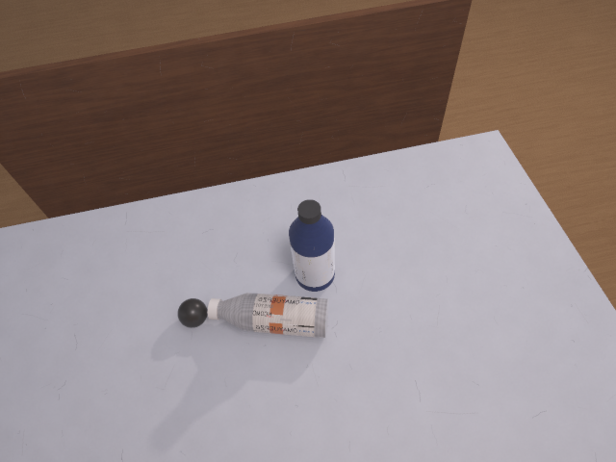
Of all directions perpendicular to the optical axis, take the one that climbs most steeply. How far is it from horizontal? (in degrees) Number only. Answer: 35
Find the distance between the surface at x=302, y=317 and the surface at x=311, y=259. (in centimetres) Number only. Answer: 8
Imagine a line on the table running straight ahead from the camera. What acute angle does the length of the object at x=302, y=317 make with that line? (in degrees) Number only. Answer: 79
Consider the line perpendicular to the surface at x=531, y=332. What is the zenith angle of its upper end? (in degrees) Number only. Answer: 0
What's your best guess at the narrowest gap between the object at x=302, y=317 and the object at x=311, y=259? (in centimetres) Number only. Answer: 3
